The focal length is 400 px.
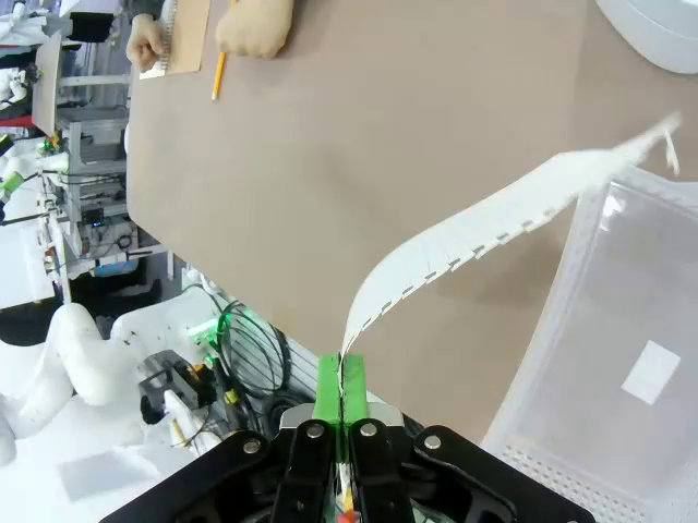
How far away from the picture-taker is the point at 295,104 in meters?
0.440

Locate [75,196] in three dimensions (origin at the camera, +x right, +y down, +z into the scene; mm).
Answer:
(-1712, -465, 2030)

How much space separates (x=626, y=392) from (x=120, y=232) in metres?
3.414

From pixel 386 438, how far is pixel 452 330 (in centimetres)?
29.9

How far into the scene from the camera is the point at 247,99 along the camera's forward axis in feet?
1.616

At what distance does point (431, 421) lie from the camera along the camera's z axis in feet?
1.367

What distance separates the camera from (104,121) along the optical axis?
6.685 ft

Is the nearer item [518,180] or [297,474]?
[297,474]

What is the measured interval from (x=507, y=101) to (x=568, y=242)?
12.6 centimetres

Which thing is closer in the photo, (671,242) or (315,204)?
(671,242)

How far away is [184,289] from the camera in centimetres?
100.3

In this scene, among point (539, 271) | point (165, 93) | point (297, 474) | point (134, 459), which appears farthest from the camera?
point (134, 459)

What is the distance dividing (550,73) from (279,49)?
1.050ft

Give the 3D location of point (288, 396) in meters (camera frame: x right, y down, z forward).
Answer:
(-0.128, 0.261, 0.792)

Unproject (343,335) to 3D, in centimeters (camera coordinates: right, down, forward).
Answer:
(-0.8, 7.7, 47.5)

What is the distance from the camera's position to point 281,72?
44.2cm

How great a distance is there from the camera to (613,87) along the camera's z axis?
0.761 feet

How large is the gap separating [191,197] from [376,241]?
388 millimetres

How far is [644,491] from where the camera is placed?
263 mm

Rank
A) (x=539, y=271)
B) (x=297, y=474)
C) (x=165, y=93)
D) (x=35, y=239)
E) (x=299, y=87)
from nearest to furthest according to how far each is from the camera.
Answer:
(x=297, y=474), (x=539, y=271), (x=299, y=87), (x=165, y=93), (x=35, y=239)

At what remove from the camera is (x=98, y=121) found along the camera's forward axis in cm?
201.3

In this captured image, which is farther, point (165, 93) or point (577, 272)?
point (165, 93)

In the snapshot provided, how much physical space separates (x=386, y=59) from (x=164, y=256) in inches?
110.40
